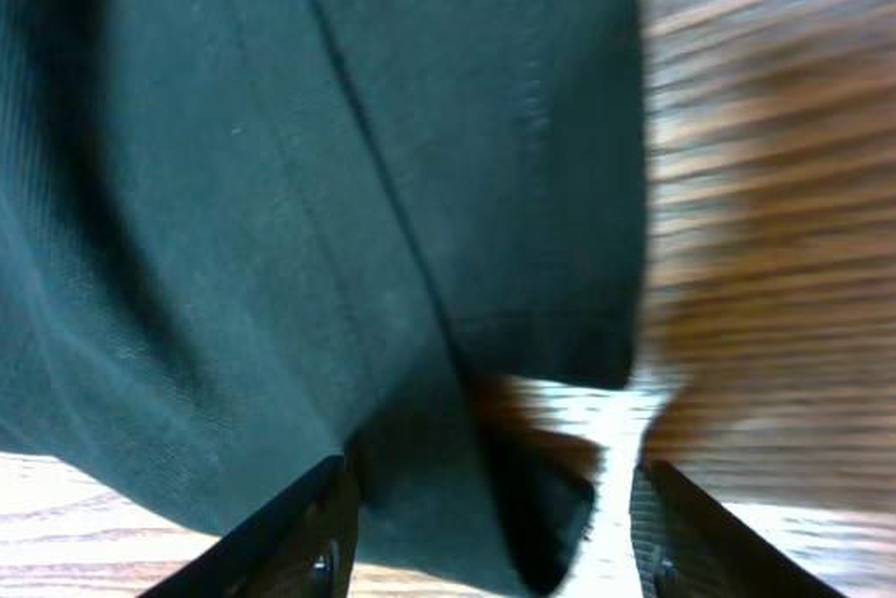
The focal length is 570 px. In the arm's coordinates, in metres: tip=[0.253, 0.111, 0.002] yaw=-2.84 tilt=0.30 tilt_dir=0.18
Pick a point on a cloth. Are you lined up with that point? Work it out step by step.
Cloth: pixel (294, 193)
Where the gripper would land: (506, 456)
Gap right in the image ≈ -0.038 m
Gap up in the image ≈ 0.045 m
Image right, in the arm's axes = (cos(yaw), sin(yaw)) = (cos(-2.84), sin(-2.84)) = (-0.955, -0.297)
Image up, in the arm's axes = (-sin(yaw), cos(yaw)) = (0.297, -0.955)
Move = gap right × image right + gap up × image up = -0.038 × (-0.955, -0.297) + 0.045 × (0.297, -0.955) = (0.050, -0.032) m
New position = tip + move = (0.253, 0.111) + (0.050, -0.032) = (0.303, 0.079) m
Length of the move = √(0.050² + (-0.032)²) = 0.059 m
Lined up (within 0.02 m)? 0.059 ≥ 0.02, so no
